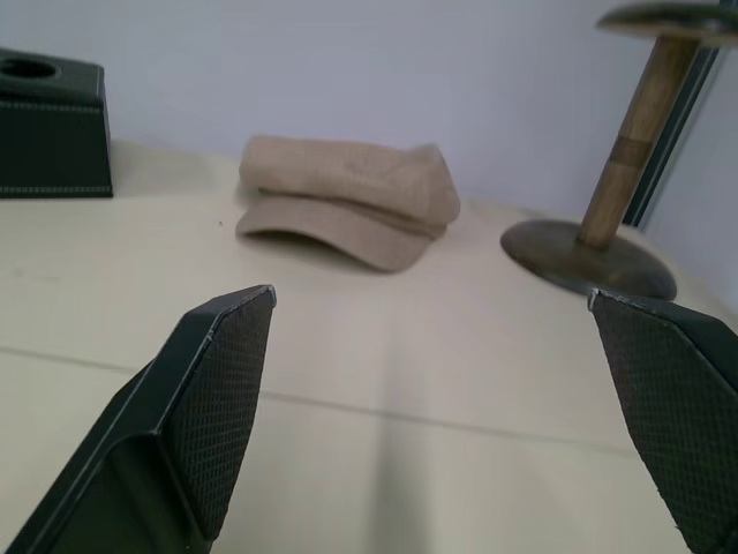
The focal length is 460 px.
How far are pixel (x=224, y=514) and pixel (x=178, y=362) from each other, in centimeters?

2.7

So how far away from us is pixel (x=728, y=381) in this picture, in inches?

2.4

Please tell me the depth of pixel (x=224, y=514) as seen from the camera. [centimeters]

7.1

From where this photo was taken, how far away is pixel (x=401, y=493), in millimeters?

180

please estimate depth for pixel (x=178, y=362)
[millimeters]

64

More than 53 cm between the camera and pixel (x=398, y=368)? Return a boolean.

False

